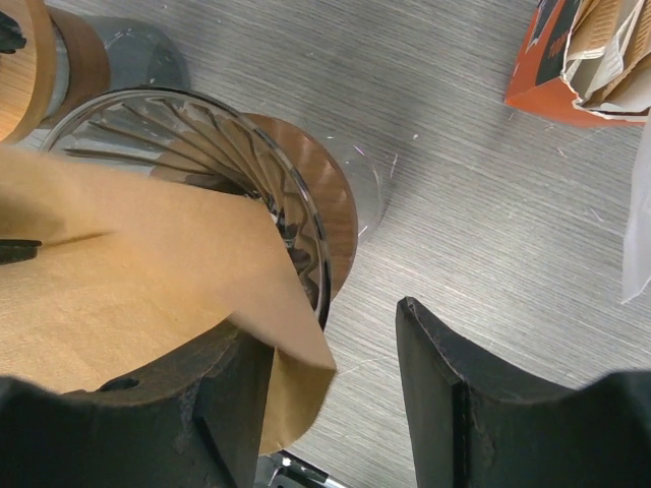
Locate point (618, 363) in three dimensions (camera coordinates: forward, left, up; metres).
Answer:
(0.301, -0.209, -0.085)

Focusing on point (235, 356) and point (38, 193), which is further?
point (38, 193)

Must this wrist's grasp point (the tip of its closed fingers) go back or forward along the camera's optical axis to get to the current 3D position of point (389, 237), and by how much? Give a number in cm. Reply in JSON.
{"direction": "forward", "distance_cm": 17.6}

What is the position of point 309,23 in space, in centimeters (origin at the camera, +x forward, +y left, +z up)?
(30.6, 1.1, 15.3)

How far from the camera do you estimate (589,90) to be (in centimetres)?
16.1

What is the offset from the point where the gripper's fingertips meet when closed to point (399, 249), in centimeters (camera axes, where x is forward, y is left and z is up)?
(17.6, -5.2, 1.6)

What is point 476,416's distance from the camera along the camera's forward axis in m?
0.059

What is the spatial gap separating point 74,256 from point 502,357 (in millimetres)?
287

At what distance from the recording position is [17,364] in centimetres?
13.6

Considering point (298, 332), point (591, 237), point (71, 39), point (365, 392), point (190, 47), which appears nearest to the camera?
point (298, 332)

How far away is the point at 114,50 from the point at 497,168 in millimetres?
302

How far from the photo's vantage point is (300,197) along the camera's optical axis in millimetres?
127

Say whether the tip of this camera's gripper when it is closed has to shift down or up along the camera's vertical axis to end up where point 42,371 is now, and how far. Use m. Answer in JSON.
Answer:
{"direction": "down", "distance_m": 0.020}

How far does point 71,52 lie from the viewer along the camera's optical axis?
244 mm

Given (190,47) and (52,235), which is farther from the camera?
(190,47)

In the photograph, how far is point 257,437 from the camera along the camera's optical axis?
116 millimetres

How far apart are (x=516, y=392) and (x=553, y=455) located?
0.021 metres

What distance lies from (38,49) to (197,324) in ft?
0.493

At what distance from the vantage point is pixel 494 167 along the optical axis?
29.4cm

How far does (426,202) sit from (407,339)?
8.23 inches

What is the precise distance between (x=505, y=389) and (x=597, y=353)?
294 millimetres

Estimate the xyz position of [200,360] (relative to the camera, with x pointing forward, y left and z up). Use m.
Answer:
(0.089, 0.025, -0.023)

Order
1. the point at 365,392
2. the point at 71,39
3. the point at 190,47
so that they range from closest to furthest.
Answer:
the point at 71,39
the point at 190,47
the point at 365,392

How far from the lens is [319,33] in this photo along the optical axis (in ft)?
1.003

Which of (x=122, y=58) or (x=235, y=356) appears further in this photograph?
(x=122, y=58)

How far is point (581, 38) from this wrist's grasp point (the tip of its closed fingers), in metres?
0.131

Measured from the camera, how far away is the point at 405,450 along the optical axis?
36.0cm
